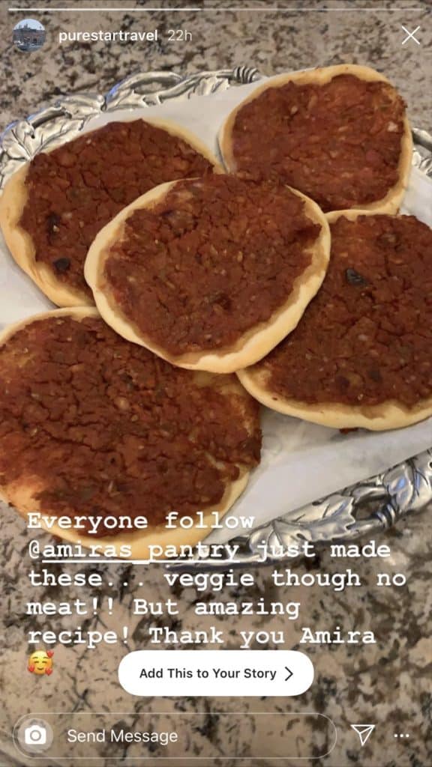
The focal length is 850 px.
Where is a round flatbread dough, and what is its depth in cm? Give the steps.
Pixel: (209, 268)
Edge pixels: (94, 293), (329, 246)
Size in the image = sqrt((329 - 94)^2 + (293 - 246)^2) = 240 px
True size ≈ 13.0 cm
Distance from the camera = focal length * true size / size in the image = 850 * 13.0 / 240 = 46.0 cm
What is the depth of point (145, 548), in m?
0.434
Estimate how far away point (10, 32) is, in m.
0.513
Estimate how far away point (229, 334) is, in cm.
44.6
